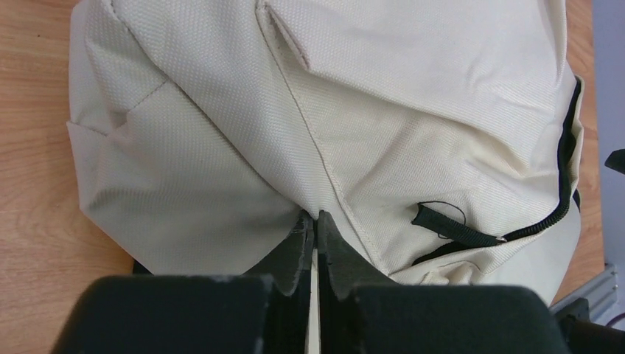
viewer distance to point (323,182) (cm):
13.5
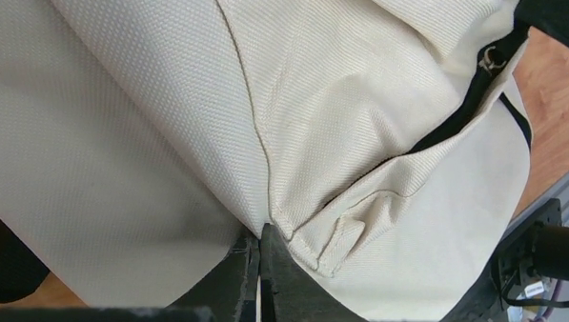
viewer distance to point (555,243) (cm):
47.5
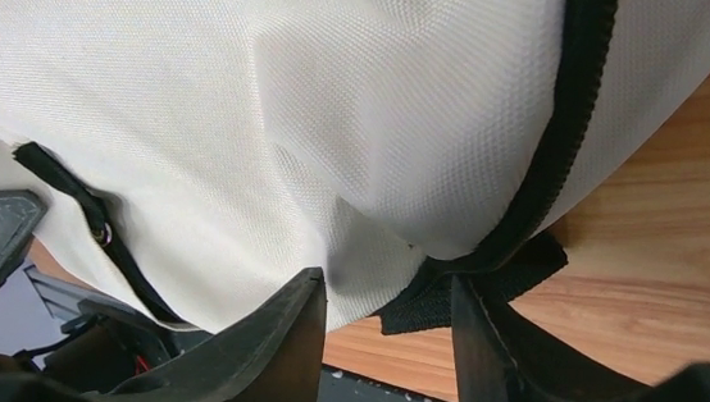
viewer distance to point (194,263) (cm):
21.6
